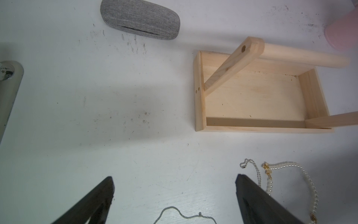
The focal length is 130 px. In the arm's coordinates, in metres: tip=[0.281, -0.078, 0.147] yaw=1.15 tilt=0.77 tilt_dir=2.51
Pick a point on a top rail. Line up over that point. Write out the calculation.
Top rail: at (302, 57)
Going straight down, the gripper lands at: (161, 162)
Error right in the image ≈ 0.146 m
Error up in the image ≈ 0.117 m
Image right, in the arm's axes = (cos(yaw), sin(yaw)) = (cos(1.15), sin(1.15)) = (0.408, 0.913)
Image up, in the arm's axes = (-sin(yaw), cos(yaw)) = (-0.913, 0.408)
Move = error right × image right + error up × image up = 0.146 × (0.408, 0.913) + 0.117 × (-0.913, 0.408) = (-0.047, 0.181) m
Goal = tip + move = (0.281, -0.078) + (-0.047, 0.181) = (0.234, 0.103) m
Distance to move = √((-0.047)² + 0.181²) = 0.187 m
Lined up before moving (within 0.02 m)? 0.187 ≥ 0.02, so no
